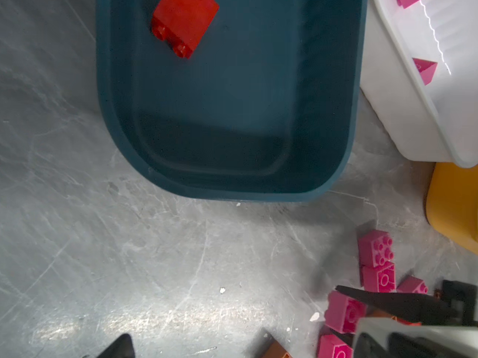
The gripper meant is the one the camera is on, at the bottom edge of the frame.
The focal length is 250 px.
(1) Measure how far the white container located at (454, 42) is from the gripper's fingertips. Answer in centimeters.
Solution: 41.1 centimeters.
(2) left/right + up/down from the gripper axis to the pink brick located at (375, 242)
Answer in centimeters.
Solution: 14.1 centimeters right and 7.3 centimeters down.
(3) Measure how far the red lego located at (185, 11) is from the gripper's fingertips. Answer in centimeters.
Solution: 19.5 centimeters.
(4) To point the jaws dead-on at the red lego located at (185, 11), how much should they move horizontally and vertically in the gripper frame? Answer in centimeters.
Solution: 4.4 centimeters left and 12.3 centimeters up.
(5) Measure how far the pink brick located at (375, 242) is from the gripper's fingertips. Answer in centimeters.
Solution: 23.2 centimeters.
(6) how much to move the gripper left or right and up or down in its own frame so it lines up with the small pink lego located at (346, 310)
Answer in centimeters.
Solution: 8.8 centimeters right and 9.5 centimeters down.
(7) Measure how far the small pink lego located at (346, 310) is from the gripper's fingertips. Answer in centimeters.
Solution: 16.3 centimeters.
